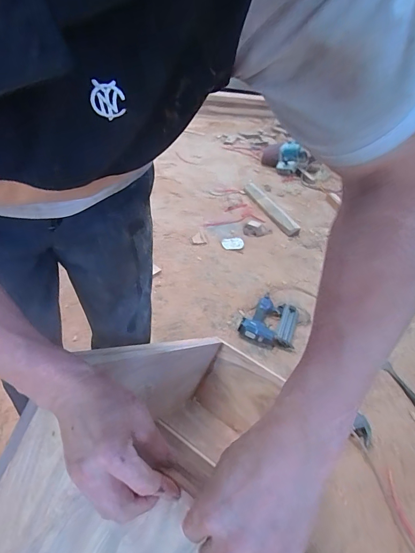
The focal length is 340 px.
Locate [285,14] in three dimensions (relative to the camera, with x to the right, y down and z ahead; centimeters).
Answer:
(4.3, -14.6, 19.2)

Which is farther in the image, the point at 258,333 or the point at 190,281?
the point at 190,281

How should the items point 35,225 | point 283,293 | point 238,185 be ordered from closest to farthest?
point 35,225 < point 283,293 < point 238,185

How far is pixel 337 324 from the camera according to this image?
0.822 ft

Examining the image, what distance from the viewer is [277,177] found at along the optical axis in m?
2.454

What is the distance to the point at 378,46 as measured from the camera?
20.0 cm

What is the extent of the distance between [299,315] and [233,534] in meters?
1.201

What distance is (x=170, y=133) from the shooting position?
275 millimetres

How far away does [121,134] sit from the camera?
25.2cm

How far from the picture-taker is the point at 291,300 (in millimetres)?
1457

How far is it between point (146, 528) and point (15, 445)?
0.635 feet

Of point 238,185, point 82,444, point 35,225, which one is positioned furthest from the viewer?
point 238,185

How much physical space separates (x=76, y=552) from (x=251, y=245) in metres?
1.535

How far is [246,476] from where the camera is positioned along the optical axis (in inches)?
9.68

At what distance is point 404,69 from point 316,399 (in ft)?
0.723

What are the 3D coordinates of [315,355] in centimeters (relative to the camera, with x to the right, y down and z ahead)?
(8.1, 5.9, 25.4)

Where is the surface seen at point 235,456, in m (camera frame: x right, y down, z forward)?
(0.022, 0.138, 0.257)

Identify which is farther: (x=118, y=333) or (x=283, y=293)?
(x=283, y=293)

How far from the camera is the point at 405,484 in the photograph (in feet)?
3.028

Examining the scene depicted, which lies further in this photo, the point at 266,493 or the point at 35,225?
the point at 35,225

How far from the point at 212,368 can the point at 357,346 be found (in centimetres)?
82.6

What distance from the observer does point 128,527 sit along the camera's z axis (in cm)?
33.8

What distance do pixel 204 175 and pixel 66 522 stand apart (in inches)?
86.37
